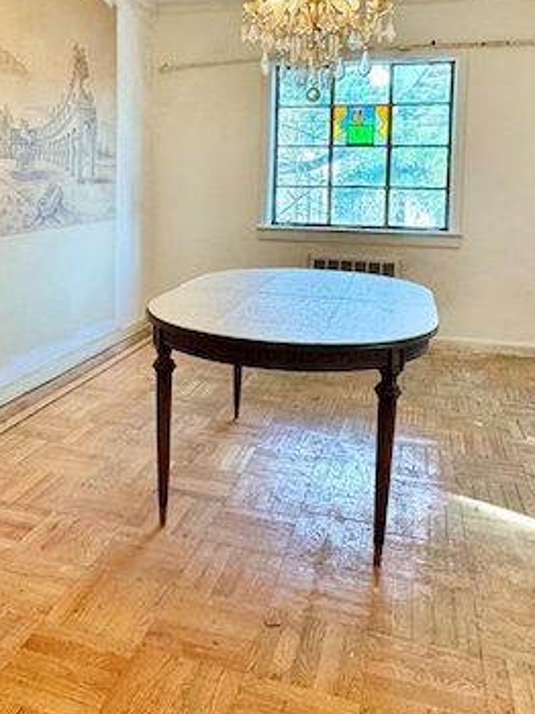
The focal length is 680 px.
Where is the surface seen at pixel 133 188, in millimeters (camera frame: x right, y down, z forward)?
(-1015, -1287, 4799)

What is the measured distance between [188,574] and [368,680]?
599 mm

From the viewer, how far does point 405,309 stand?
2.56m

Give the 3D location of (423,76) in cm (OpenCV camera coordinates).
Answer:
(108, -202, 465)

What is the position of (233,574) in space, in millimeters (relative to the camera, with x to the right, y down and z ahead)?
(-128, 620, 2233)

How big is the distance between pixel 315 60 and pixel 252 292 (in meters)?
1.01

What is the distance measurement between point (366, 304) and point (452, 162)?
2.62 m

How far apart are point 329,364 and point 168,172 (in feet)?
11.4

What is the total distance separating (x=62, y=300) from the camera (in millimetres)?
3916

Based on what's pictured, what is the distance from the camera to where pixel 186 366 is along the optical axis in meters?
4.25

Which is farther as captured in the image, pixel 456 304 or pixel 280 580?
pixel 456 304

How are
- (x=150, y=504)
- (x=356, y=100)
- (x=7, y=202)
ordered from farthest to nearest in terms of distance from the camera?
(x=356, y=100) > (x=7, y=202) > (x=150, y=504)

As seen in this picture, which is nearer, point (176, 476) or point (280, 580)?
point (280, 580)

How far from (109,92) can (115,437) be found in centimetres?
236

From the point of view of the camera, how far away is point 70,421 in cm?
328

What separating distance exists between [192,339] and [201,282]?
0.81 metres

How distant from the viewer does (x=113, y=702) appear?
1704 mm

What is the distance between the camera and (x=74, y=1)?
140 inches

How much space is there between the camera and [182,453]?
3.02 meters

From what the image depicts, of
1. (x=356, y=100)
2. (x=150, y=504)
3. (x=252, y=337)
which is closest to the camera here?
(x=252, y=337)

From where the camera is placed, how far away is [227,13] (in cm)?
466

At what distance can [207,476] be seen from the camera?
2.85m

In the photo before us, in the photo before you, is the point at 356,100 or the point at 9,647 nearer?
the point at 9,647
